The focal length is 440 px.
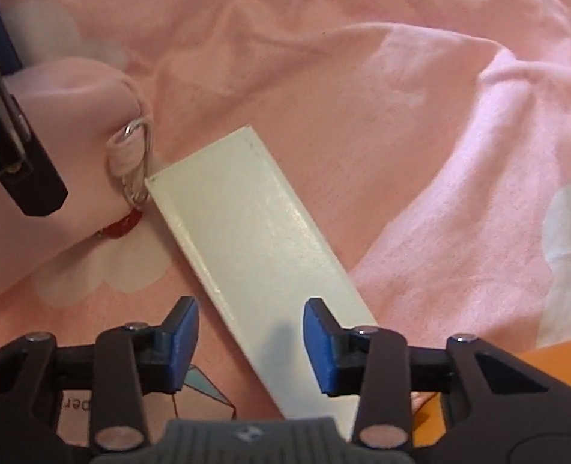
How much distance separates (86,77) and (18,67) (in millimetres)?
40

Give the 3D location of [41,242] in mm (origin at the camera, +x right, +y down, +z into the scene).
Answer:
(-106, 6, 174)

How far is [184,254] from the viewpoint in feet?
0.683

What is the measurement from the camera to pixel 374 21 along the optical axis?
243mm

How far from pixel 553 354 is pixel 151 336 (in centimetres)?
14.4

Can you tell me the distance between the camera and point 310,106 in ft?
0.758

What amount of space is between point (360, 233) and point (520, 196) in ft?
0.318

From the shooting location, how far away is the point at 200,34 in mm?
216

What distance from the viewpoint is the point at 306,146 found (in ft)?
0.757

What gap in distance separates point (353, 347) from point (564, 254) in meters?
0.193

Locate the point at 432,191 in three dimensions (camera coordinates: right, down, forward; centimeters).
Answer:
(7.9, -2.1, 23.0)

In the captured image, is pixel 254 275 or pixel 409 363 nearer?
pixel 409 363

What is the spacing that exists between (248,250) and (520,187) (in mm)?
156

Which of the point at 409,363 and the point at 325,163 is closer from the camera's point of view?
the point at 409,363

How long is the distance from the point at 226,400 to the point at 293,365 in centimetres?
3.7

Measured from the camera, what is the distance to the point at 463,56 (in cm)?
25.0

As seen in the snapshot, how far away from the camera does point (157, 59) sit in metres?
0.209

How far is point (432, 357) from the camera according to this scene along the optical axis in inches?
3.43

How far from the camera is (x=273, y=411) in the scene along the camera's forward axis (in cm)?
19.4

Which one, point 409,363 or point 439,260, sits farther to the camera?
point 439,260

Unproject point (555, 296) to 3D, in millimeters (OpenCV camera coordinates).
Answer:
(152, 38, 215)
